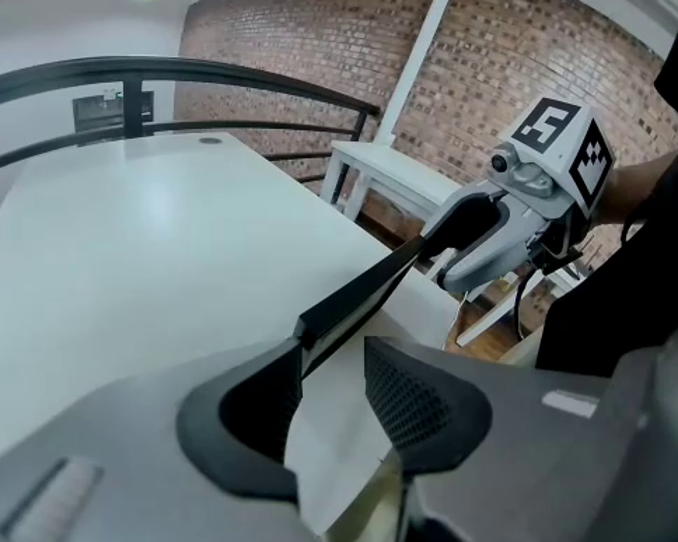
which of the point at <427, 139> and the point at <327, 261> does the camera see from farther away
Answer: point at <427, 139>
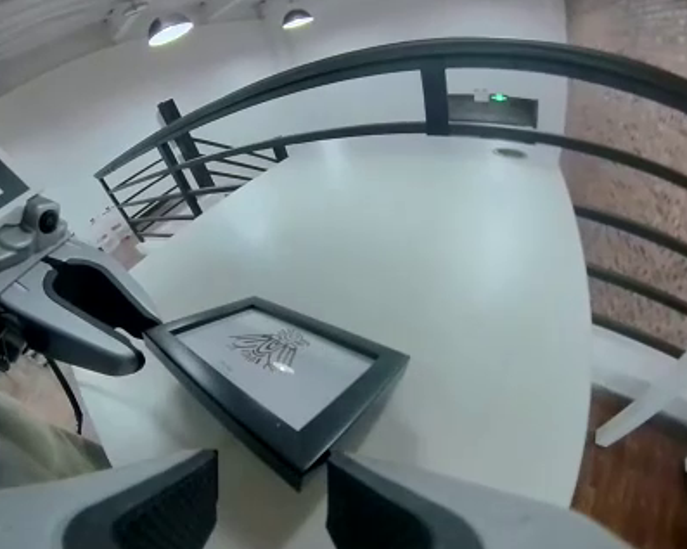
which of the point at <102, 258> and the point at <225, 120> does the camera see from farther away
Answer: point at <225, 120>
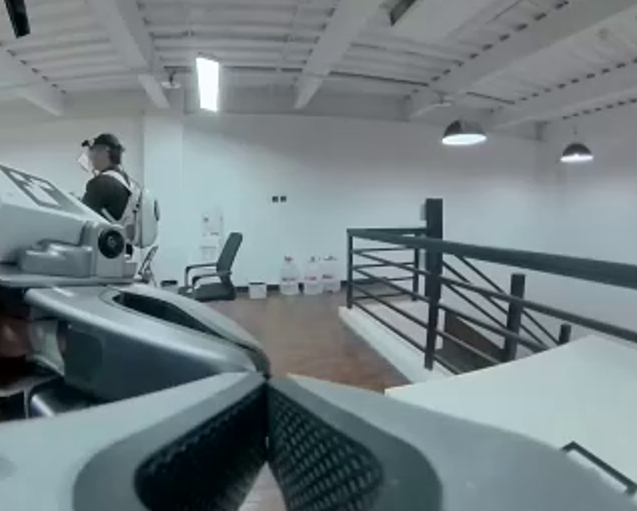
which of the point at <177, 187> and the point at <305, 219> does the camera see from farther away
Answer: point at <305, 219>
